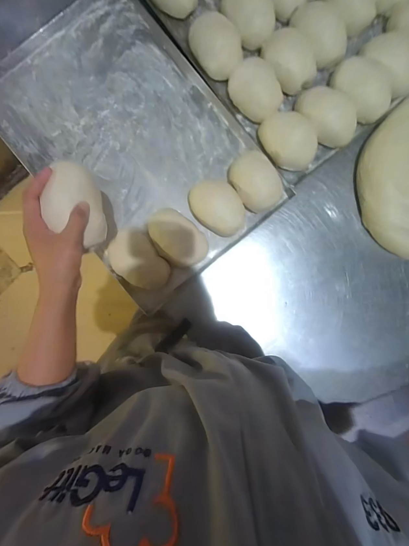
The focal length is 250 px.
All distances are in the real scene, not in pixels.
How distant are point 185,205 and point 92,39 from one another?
42.0cm

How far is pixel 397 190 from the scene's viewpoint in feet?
1.665

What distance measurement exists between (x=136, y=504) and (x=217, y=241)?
44.5cm

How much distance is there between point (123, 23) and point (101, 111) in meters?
0.205

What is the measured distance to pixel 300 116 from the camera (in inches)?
19.91

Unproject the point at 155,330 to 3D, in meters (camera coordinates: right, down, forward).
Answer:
(-0.105, 0.125, 0.543)

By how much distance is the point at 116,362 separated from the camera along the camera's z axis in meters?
0.441

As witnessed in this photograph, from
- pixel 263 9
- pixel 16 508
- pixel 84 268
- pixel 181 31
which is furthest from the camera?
pixel 84 268

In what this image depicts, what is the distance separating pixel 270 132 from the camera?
52.2 centimetres

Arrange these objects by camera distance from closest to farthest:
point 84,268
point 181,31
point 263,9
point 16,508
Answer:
point 16,508 → point 263,9 → point 181,31 → point 84,268

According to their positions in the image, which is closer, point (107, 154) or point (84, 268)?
point (107, 154)

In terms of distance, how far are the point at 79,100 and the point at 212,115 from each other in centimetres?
29.1

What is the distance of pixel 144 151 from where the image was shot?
543 millimetres

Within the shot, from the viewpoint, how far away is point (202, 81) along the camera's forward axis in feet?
1.803

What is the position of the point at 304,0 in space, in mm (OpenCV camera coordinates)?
(214, -582, 538)

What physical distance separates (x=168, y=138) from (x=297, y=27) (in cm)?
36.2

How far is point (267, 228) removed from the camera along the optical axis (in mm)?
543

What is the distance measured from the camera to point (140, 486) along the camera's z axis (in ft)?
0.529

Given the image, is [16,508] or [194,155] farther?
[194,155]

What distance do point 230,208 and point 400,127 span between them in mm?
392

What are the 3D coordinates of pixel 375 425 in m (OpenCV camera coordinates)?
(0.365, 0.325, 0.537)

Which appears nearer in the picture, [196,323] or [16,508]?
[16,508]

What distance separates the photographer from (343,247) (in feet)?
1.801
